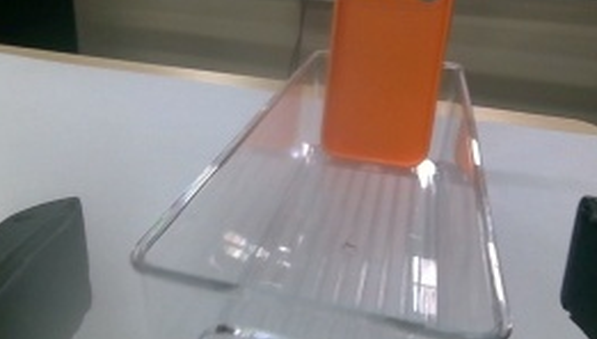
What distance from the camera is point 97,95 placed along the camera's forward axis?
459mm

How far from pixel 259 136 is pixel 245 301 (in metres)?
0.12

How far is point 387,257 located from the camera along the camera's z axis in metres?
0.26

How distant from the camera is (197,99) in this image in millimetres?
457

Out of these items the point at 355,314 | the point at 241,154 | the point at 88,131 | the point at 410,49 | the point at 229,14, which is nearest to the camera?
the point at 355,314

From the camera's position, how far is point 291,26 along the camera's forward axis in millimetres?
1540

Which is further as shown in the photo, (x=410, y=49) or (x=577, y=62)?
(x=577, y=62)

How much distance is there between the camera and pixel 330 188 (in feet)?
1.04

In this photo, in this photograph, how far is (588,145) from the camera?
403 millimetres

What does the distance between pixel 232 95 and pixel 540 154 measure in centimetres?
26.7

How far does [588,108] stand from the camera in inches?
57.98

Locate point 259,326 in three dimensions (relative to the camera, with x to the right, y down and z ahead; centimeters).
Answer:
(-1.0, 4.1, 12.8)

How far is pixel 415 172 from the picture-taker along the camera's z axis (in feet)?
1.11

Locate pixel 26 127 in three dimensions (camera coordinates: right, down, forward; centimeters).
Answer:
(-21.7, -3.4, 38.8)

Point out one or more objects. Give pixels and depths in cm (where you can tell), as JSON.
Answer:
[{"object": "orange phone case", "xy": [387, 42], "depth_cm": 33.4}, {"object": "clear bin", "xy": [335, 285]}]

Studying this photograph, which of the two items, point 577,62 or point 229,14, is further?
point 229,14

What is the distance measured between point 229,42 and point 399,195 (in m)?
1.39

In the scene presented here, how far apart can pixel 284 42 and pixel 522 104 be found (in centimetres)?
74.3
